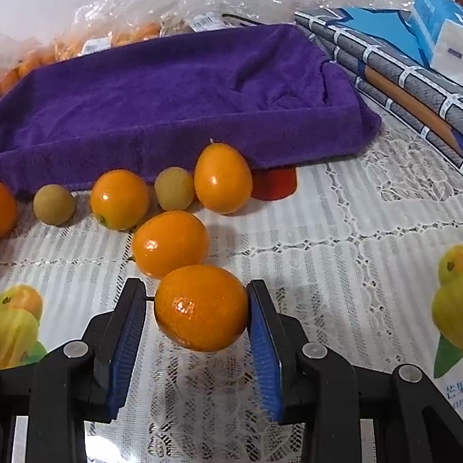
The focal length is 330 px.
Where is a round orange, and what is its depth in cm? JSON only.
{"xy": [199, 303], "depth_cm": 9.9}
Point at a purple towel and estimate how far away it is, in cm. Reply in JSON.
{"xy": [142, 108], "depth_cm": 28.4}
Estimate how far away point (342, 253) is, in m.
0.15
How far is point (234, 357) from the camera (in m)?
0.12
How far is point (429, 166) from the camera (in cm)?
18.0
